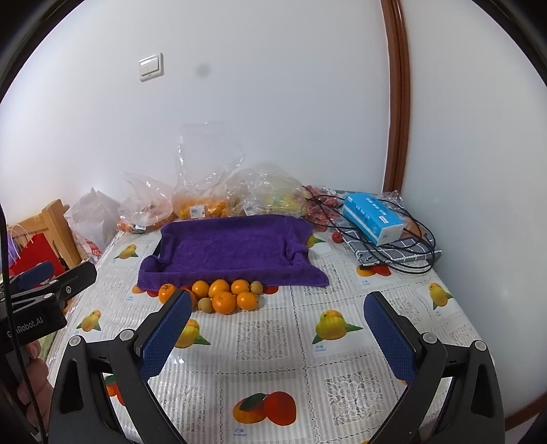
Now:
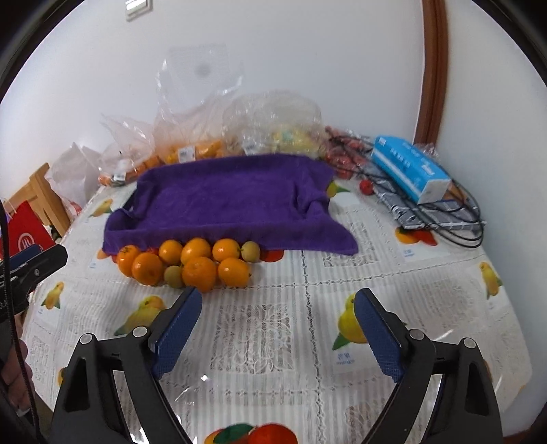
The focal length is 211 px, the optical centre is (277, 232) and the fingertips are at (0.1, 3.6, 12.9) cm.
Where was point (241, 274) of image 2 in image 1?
[252, 302]
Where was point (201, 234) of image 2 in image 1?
[221, 277]
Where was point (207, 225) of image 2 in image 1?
[224, 270]
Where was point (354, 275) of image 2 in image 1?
[326, 299]
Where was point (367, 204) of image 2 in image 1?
[337, 250]
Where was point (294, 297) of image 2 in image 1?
[286, 314]
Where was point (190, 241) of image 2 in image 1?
[214, 281]
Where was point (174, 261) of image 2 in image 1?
[204, 295]
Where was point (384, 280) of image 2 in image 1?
[346, 302]
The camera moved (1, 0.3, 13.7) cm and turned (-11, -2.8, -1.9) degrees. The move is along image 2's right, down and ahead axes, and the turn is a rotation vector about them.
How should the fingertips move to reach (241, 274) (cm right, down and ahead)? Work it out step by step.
In image 1: (252, 302)
Lens distortion: too large to triangulate
Depth ≈ 22.1 cm
Right of the camera ≈ -3.9 cm
Down from the camera ≈ 4.5 cm
From the fingertips = (right, down, depth) − fingertips = (-3.9, 4.5, 22.1) − (0.1, 3.6, 12.9) = (-4.0, 0.9, 9.2) cm
Between the fingers? no
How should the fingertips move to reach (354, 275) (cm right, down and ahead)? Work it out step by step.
In image 1: (326, 299)
Lens distortion: too large to triangulate
Depth ≈ 23.6 cm
Right of the camera ≈ 9.1 cm
Down from the camera ≈ 5.1 cm
From the fingertips = (right, down, depth) − fingertips = (9.1, 5.1, 23.6) − (0.1, 3.6, 12.9) = (9.0, 1.5, 10.7) cm
Between the fingers? no
